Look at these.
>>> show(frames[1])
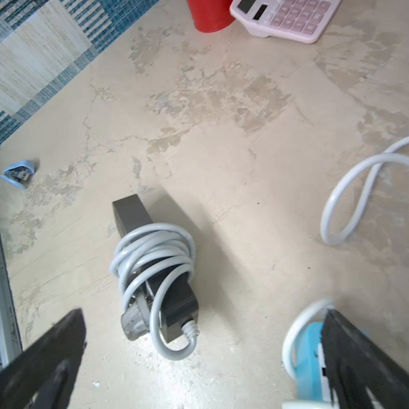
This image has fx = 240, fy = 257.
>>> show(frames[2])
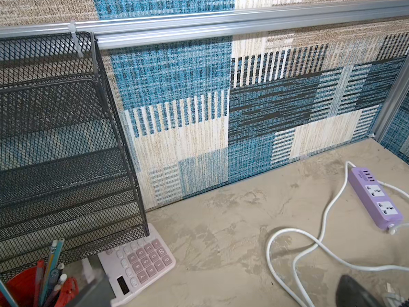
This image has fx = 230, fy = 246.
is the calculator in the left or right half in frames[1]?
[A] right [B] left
A
